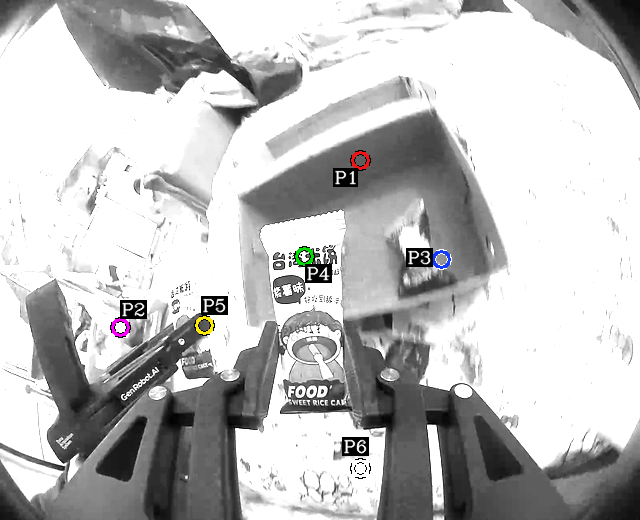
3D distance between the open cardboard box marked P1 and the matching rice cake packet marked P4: 22 centimetres
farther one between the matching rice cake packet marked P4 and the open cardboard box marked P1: the open cardboard box
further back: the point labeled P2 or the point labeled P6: the point labeled P2
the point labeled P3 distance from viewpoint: 27 centimetres
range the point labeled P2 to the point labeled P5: 152 centimetres
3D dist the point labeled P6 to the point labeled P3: 27 centimetres
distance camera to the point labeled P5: 20 centimetres
